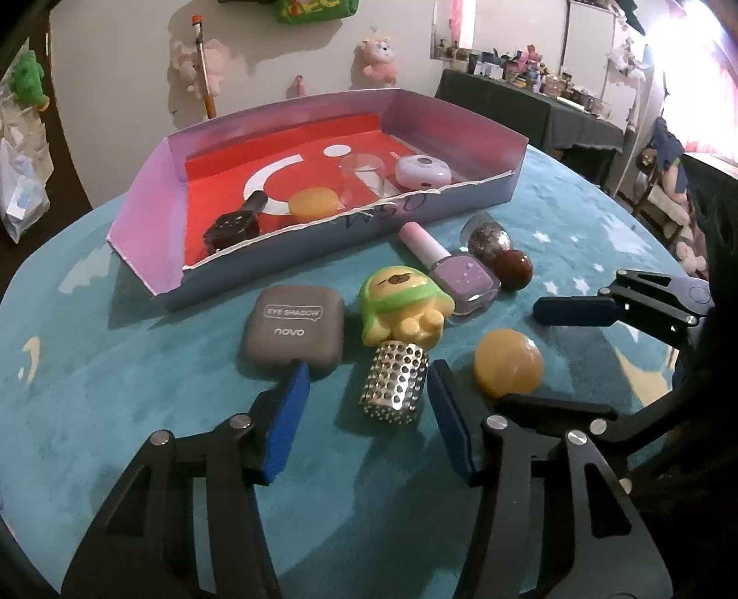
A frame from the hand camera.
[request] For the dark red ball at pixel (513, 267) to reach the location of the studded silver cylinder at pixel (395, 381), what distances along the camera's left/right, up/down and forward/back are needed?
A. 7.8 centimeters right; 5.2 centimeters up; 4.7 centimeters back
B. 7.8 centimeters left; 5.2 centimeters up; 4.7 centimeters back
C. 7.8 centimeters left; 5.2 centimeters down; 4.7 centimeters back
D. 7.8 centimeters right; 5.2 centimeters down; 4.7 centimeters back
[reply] C.
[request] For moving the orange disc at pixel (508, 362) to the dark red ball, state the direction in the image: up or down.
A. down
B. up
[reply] B.
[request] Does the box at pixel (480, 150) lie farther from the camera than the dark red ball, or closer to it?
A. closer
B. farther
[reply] B.
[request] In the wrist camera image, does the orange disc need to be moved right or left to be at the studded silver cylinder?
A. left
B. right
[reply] A.
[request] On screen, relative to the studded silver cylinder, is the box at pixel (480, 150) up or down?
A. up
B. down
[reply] A.
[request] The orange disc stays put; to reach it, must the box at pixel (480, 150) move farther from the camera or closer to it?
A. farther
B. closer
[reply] B.
